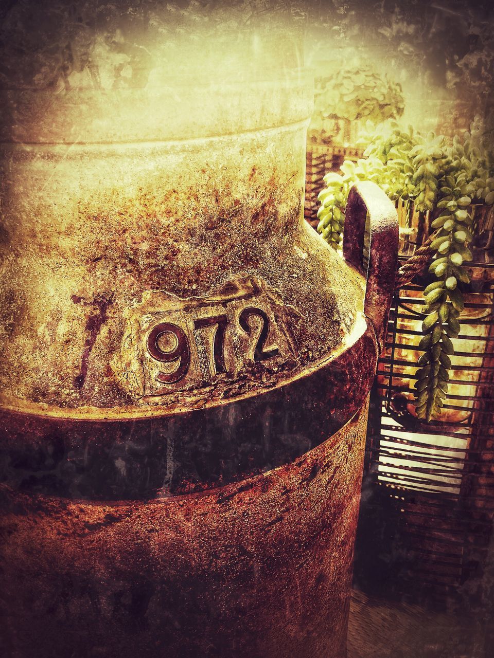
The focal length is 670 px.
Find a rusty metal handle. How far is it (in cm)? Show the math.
Location: (377, 249)
Edge pixels: (366, 181), (381, 349)
Span in pixels = √((381 − 366)² + (349 − 181)²) = 169 px
Real span ≈ 11.7 cm
Depth = focal length × real span / span in pixels = 670 × 11.7 / 169 = 46.4 cm
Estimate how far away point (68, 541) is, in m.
0.401
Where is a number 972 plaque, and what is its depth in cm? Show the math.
Location: (207, 344)
Edge pixels: (112, 362), (292, 327)
Span in pixels = √((292 − 112)² + (362 − 327)²) = 183 px
Real span ≈ 10.9 cm
Depth = focal length × real span / span in pixels = 670 × 10.9 / 183 = 39.9 cm
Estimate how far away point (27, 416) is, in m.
0.384
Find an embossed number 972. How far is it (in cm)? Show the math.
Location: (218, 343)
Edge pixels: (150, 354), (268, 328)
Span in pixels = √((268 − 150)² + (354 − 328)²) = 121 px
Real span ≈ 7.1 cm
Depth = focal length × real span / span in pixels = 670 × 7.1 / 121 = 39.3 cm
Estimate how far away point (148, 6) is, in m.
0.368
